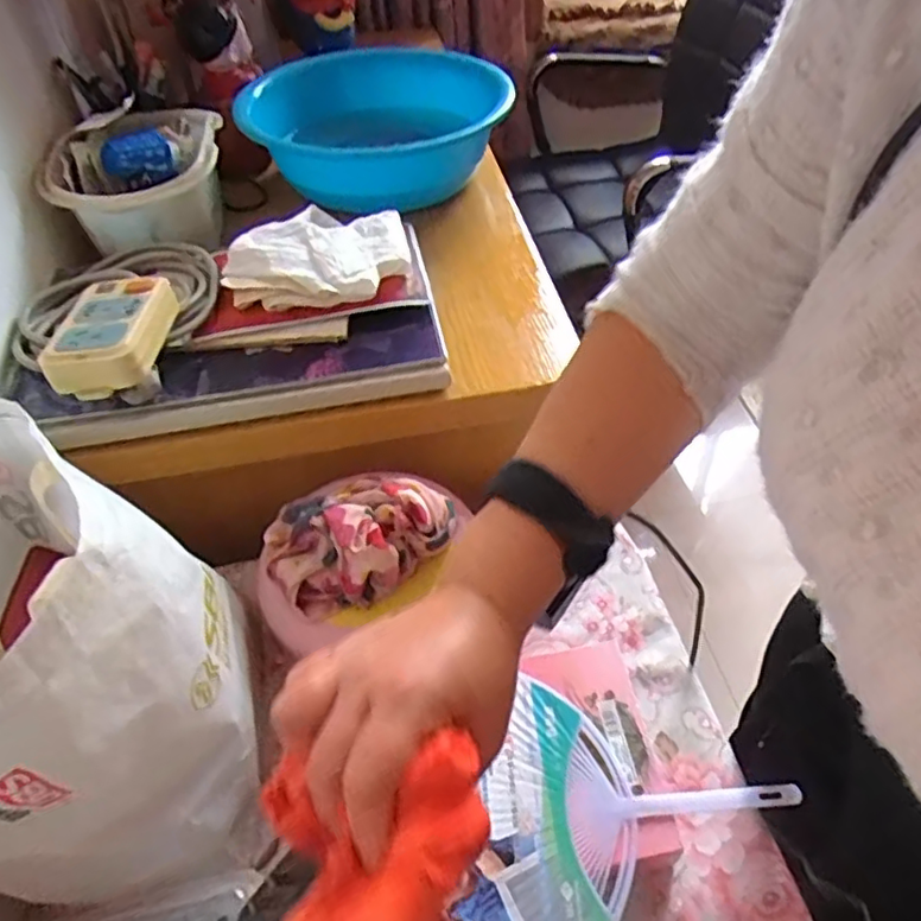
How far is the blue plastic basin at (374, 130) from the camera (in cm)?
90.4
